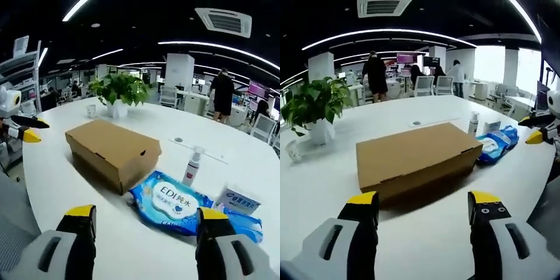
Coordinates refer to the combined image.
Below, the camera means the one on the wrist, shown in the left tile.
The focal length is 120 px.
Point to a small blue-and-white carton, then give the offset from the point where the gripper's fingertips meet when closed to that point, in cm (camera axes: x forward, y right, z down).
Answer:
(238, 201), offset (7.5, 21.8, 7.8)

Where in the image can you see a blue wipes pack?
[172, 201]

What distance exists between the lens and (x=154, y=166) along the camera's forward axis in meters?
0.373

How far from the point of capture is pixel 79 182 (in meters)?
0.306

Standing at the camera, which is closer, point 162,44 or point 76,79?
point 162,44

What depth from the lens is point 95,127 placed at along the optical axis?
404 mm

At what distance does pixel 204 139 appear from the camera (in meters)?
0.569

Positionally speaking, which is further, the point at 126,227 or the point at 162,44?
the point at 162,44

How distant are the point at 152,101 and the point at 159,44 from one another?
253.7 cm

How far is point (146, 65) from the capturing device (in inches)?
213.03

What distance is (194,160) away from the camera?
0.837 ft

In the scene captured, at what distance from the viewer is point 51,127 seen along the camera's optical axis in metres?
0.684

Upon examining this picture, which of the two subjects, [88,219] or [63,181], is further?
[63,181]

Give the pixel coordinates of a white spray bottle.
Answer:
(192, 166)

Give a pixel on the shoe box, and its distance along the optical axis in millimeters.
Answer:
(111, 148), 289 millimeters

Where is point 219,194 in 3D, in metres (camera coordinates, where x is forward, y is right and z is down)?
(0.268, 0.224, 0.150)

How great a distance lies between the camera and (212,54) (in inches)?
140.02

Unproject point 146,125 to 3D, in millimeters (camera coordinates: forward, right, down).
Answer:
(695, 34, -84)

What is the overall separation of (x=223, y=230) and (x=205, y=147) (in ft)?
1.652

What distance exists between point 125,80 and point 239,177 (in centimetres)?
75.0

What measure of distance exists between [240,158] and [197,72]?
656.1cm
